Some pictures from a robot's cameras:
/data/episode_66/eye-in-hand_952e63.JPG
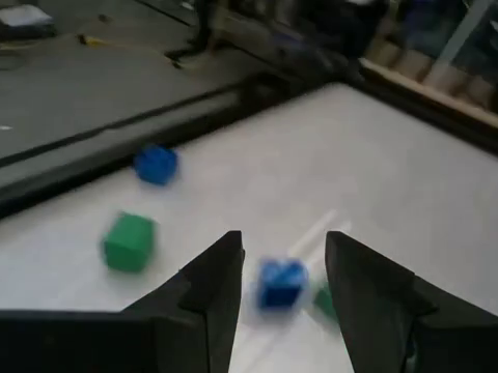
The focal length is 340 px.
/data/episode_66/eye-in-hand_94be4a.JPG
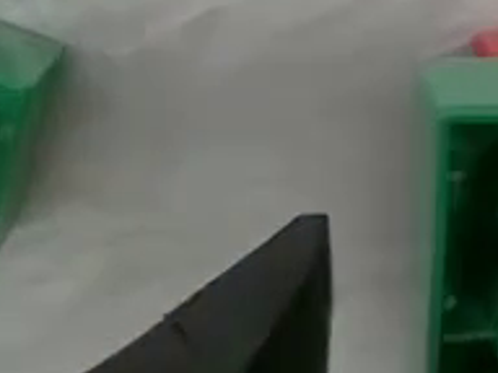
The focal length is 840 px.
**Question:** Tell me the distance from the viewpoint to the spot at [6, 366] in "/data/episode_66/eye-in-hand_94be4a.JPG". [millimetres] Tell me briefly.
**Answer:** Roughly 154 mm.

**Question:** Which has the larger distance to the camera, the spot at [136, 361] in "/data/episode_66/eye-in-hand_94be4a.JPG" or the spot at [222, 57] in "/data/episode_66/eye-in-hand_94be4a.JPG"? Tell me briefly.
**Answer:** Probably the spot at [222, 57] in "/data/episode_66/eye-in-hand_94be4a.JPG".

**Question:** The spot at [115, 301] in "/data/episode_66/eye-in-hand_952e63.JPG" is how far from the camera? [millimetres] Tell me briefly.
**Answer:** 230 mm or so.

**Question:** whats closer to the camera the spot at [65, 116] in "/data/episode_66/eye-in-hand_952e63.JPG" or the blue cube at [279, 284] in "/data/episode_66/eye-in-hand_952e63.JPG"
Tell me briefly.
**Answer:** The blue cube at [279, 284] in "/data/episode_66/eye-in-hand_952e63.JPG", it seems.

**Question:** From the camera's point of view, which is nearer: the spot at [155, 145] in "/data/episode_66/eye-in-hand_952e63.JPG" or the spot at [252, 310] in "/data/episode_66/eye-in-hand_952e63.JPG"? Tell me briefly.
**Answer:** Going with the spot at [252, 310] in "/data/episode_66/eye-in-hand_952e63.JPG".

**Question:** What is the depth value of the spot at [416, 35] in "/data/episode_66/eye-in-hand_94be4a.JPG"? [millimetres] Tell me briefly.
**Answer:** Looks like 125 mm.

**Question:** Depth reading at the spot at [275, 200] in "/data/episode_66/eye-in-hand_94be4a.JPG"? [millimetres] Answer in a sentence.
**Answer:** It's roughly 137 mm from the lens.

